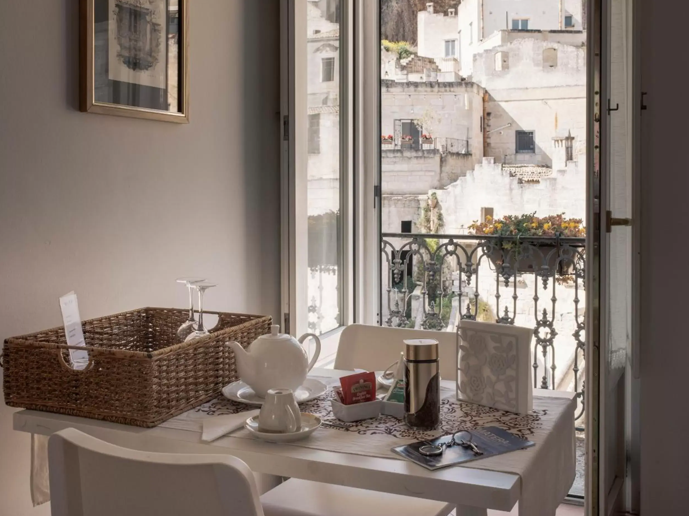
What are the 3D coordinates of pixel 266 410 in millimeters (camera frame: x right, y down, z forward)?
(-152, 299, 1434)

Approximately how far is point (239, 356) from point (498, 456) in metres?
0.62

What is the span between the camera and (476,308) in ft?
12.4

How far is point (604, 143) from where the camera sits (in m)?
1.83

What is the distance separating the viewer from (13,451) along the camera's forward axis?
5.80 feet

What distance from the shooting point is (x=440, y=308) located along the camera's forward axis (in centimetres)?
381

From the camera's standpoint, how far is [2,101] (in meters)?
1.70

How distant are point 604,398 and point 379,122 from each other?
194 cm

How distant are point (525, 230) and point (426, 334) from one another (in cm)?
165

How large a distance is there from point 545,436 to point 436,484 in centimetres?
32

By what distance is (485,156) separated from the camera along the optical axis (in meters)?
3.64

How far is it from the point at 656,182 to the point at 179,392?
175 cm

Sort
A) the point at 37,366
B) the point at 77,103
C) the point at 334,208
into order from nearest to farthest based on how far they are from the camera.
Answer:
the point at 37,366, the point at 77,103, the point at 334,208

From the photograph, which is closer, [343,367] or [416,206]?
[343,367]

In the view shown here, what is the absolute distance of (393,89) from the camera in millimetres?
3632

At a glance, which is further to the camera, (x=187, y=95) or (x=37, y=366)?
(x=187, y=95)

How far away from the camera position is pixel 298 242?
2.74 meters

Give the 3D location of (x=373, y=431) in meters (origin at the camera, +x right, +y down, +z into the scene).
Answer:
(0.06, 0.35, 1.47)

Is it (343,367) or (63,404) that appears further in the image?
(343,367)

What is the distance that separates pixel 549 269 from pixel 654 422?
1.16m

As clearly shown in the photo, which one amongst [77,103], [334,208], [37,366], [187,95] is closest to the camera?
[37,366]

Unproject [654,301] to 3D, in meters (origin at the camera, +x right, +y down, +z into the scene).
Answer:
(1.06, 0.15, 2.46)

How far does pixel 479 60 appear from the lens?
11.9 ft
